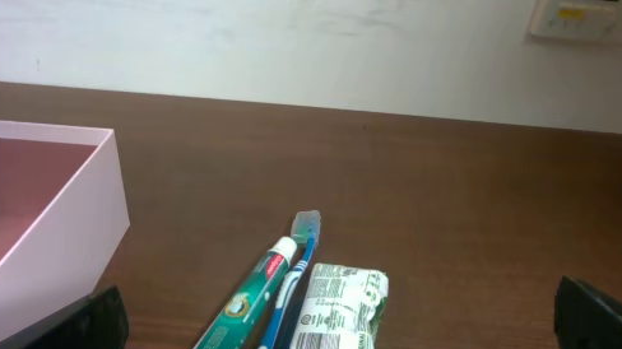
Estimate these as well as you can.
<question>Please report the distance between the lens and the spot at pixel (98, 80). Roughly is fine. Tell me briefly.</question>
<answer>60 cm, roughly.</answer>
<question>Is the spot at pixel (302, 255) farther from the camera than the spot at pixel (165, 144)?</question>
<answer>No</answer>
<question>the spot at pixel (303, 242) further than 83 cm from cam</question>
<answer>No</answer>
